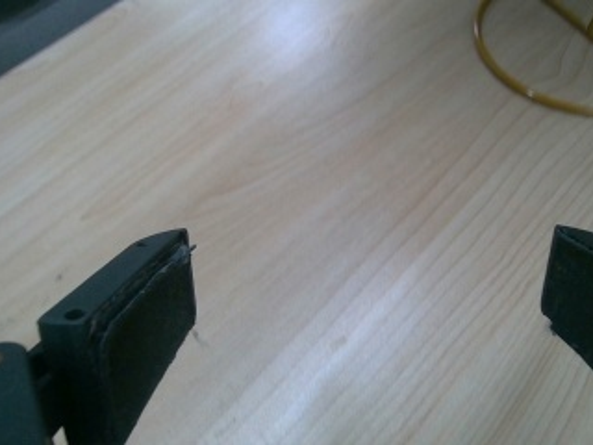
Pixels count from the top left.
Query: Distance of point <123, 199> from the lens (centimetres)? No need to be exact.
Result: 29cm.
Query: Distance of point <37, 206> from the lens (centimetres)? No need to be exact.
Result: 29cm.
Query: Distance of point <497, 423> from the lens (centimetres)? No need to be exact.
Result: 19cm.
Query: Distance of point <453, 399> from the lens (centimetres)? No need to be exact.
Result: 20cm.
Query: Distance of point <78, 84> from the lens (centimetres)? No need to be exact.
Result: 34cm.
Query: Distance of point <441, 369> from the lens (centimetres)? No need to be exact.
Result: 20cm.
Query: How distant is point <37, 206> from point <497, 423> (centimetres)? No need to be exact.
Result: 32cm.
